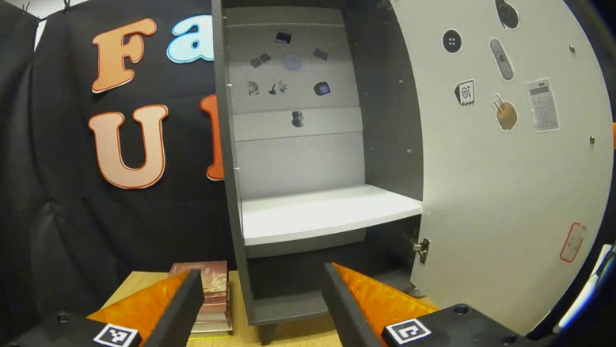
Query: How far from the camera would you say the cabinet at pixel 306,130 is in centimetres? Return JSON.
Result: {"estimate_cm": 73.1}
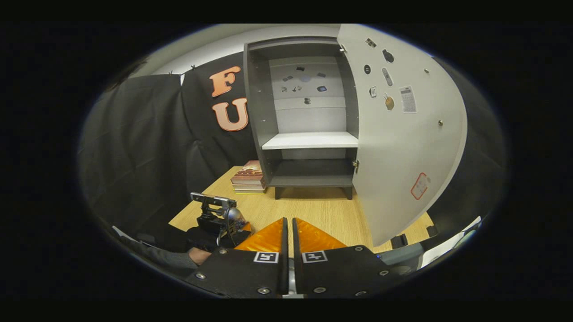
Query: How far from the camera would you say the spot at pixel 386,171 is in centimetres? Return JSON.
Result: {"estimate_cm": 25.9}
